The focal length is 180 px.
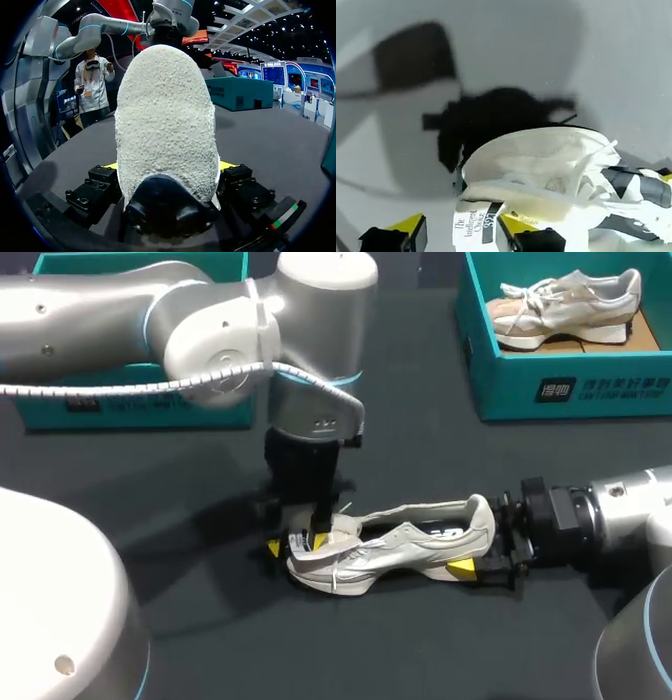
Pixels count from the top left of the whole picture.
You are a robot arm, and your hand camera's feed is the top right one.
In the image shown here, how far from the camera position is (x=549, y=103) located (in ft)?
0.550

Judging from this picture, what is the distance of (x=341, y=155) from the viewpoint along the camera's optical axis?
172 millimetres

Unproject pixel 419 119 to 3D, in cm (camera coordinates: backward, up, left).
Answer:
(-16.8, 0.8, 8.4)

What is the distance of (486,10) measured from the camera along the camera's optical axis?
15.8 centimetres

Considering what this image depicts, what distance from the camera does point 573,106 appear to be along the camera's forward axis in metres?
0.168

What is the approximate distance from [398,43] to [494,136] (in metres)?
0.145

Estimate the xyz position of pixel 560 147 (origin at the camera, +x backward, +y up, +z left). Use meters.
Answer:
(-0.153, -0.018, -0.049)

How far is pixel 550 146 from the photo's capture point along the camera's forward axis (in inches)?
5.97

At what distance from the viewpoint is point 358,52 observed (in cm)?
15.9

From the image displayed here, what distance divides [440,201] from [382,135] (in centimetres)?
10.0

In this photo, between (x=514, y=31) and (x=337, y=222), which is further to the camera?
(x=337, y=222)

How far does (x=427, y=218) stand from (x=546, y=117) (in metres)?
0.172

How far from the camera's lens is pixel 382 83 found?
6.45 inches

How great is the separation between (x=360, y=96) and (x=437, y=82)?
10.4 cm

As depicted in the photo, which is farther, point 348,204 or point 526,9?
point 348,204

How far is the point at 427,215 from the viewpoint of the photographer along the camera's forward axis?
179 mm

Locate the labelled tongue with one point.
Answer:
(477,241)
